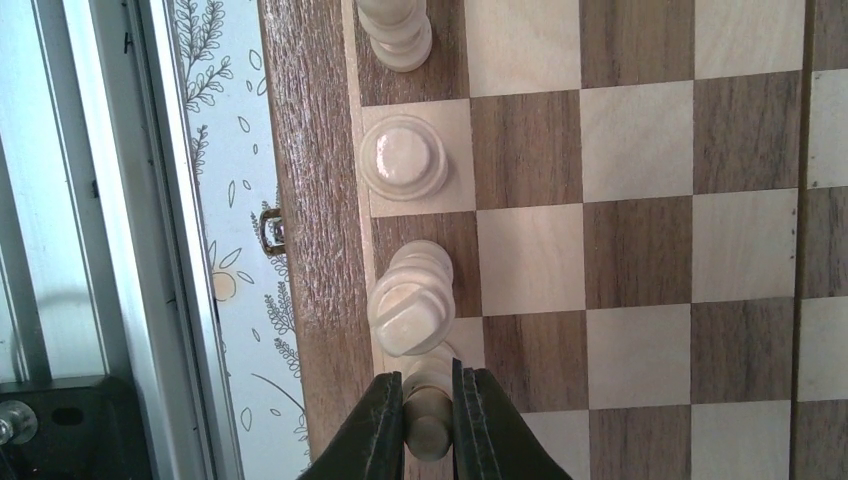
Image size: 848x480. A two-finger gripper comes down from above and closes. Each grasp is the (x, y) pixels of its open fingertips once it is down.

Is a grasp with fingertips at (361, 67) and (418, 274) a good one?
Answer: No

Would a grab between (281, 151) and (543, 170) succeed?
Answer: Yes

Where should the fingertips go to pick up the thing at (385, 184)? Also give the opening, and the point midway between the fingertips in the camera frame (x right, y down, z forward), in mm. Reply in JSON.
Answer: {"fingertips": [[287, 175], [537, 152]], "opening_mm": 60, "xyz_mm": [-4, -19, 102]}

